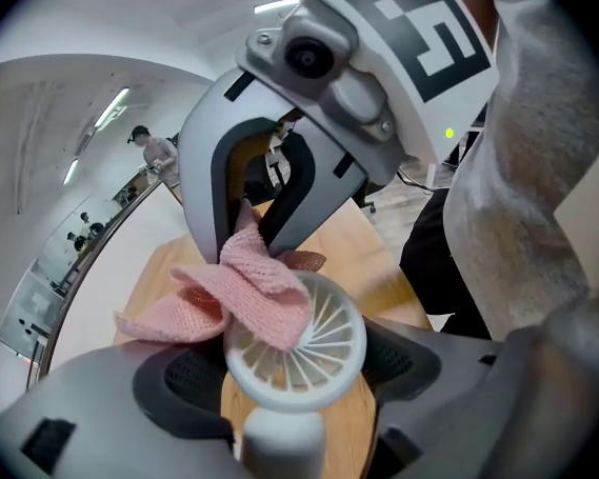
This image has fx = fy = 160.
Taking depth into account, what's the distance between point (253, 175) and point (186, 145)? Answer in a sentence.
The distance of point (253, 175) from point (186, 145) is about 91.2cm.
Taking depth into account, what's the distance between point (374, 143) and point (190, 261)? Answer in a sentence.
The distance of point (374, 143) from point (190, 261) is about 64.6cm.
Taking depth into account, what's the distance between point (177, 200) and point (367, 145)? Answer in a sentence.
The distance of point (177, 200) from point (367, 145) is about 133.0cm.
